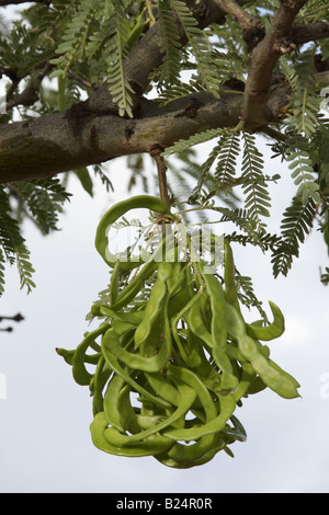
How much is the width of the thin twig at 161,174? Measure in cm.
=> approx. 0.8cm
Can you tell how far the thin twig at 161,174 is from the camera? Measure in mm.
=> approx. 1116mm
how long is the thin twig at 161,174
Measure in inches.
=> approx. 2.3in
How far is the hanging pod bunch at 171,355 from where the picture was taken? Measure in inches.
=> approx. 39.8in
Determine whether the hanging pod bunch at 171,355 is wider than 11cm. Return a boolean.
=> true
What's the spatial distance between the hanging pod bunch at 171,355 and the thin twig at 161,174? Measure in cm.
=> approx. 20.0cm
